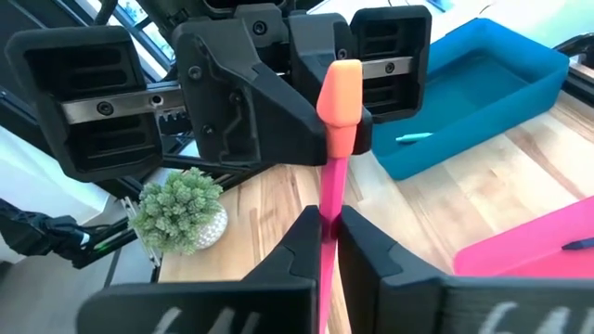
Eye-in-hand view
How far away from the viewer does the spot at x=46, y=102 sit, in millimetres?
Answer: The depth is 117 millimetres.
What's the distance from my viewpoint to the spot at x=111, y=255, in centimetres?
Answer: Maybe 253.5 centimetres.
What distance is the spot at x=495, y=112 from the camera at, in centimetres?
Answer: Looks like 39.2 centimetres.
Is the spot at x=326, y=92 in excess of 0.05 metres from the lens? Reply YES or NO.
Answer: YES.
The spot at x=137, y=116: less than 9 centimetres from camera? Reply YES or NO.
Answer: NO.
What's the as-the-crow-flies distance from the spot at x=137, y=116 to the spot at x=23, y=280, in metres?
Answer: ~4.125 metres
